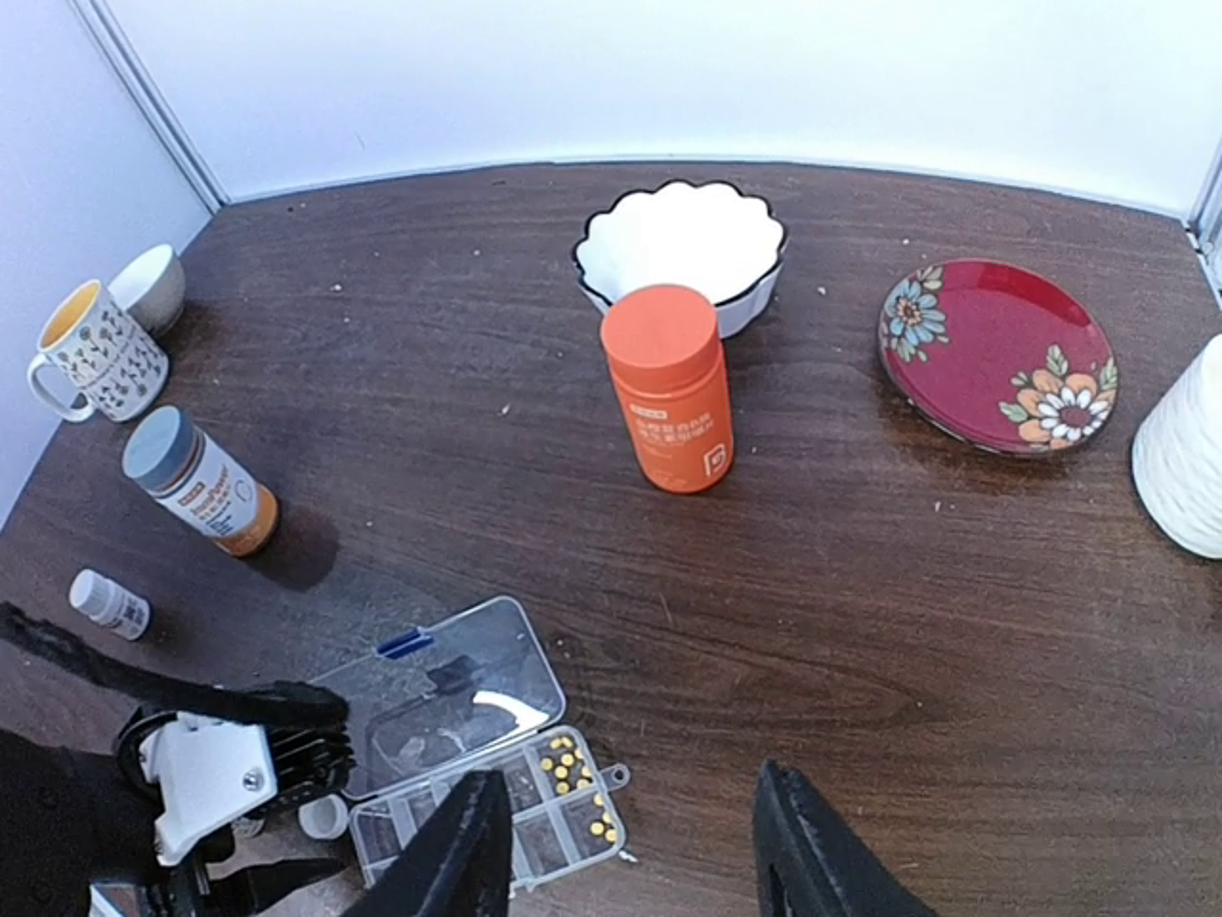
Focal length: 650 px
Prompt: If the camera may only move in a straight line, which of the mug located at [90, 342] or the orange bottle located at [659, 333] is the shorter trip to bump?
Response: The orange bottle.

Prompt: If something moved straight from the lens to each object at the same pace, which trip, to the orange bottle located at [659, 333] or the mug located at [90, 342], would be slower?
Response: The mug.

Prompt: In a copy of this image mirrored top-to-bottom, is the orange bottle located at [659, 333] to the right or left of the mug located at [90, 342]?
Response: Right.

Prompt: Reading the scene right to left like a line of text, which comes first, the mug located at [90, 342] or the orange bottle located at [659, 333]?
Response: The orange bottle.

